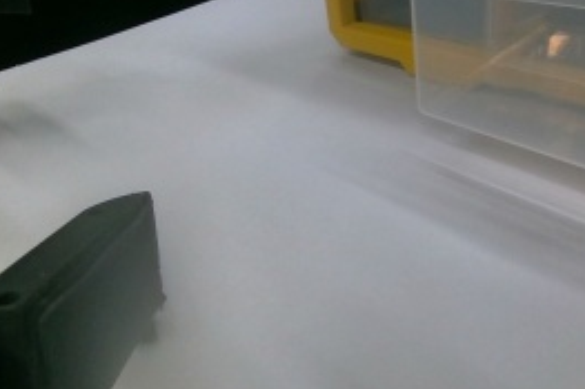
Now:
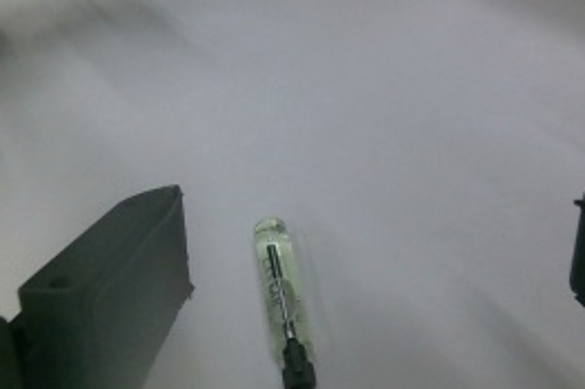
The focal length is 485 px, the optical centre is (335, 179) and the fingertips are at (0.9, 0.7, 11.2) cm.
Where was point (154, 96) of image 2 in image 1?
[48, 180]
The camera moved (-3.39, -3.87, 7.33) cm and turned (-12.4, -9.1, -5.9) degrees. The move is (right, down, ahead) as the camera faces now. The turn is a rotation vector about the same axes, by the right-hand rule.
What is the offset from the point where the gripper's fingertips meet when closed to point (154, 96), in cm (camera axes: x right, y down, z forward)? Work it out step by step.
Match in image 1: (48, 180)
Lens distortion: small
Without the rotation = (48, 180) rotated by (12.4, 9.1, 5.9) degrees = (144, 53)
Disparity in y = 53 − 96 = -43 px
Pixels from centre = 53 − 179 = -126 px
Depth = (focal length × move down − pixels from centre × move ahead) ÷ disparity = (485 × (-3.87) − (-126) × 7.33) ÷ (-43) = (-1876.95 − (-923.58)) ÷ (-43) = -953.37 ÷ (-43) = 22.2 cm
Right of the camera = (x − centre x) × depth ÷ focal length = (154 − 335) × 22.2 ÷ 485 = -8.3 cm
Down from the camera = (y − centre y) × depth ÷ focal length = (96 − 179) × 22.2 ÷ 485 = -3.8 cm
Offset = (right, down, depth) − fingertips = (-8.3, -3.8, 22.2) − (0.9, 0.7, 11.2) = (-9.2, -4.5, 11.0) cm
Would closing now pinch that exact spot? no
